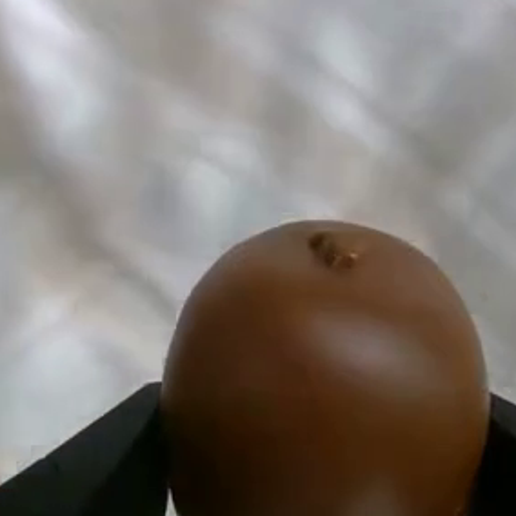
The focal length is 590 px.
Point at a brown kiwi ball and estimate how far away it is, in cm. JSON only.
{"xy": [324, 395], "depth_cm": 7.2}
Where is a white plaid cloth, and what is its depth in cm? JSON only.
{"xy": [8, 144], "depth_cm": 19.2}
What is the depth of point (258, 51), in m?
0.154
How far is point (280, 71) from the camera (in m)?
0.155
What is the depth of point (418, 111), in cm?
15.4
